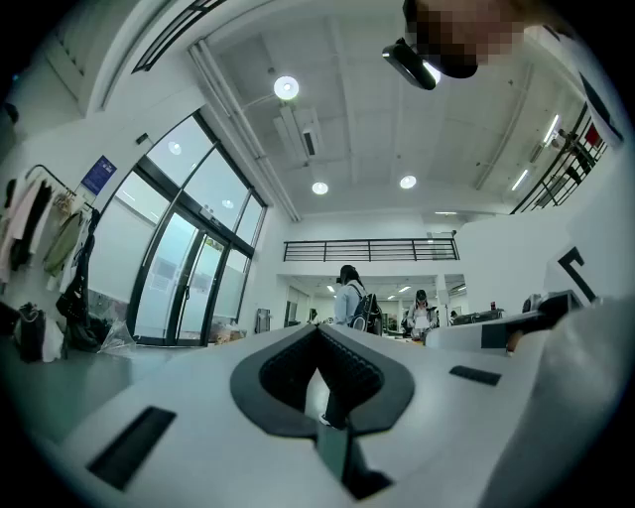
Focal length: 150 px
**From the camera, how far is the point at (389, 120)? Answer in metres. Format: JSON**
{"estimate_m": 3.33}

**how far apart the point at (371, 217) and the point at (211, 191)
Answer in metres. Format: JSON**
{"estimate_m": 5.45}

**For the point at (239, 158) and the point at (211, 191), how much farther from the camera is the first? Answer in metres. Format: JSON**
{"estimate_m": 0.47}

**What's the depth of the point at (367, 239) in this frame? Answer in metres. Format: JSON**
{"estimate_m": 5.25}

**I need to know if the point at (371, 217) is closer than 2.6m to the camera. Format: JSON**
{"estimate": false}

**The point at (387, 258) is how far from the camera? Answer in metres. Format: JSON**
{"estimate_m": 5.00}

